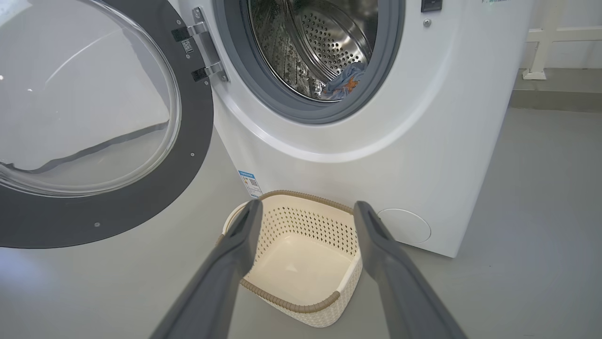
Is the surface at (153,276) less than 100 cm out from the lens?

Yes

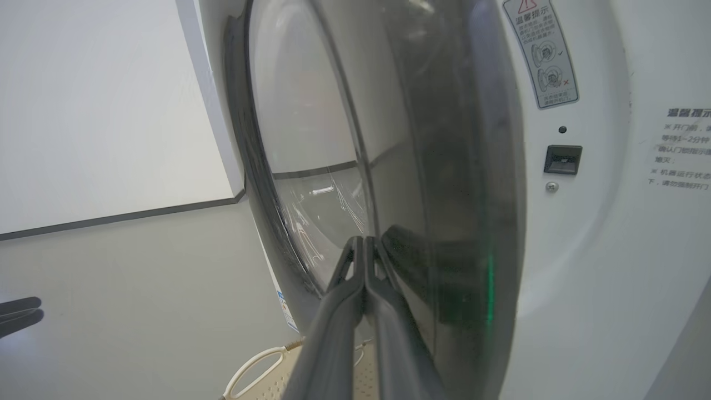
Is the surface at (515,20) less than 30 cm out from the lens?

Yes

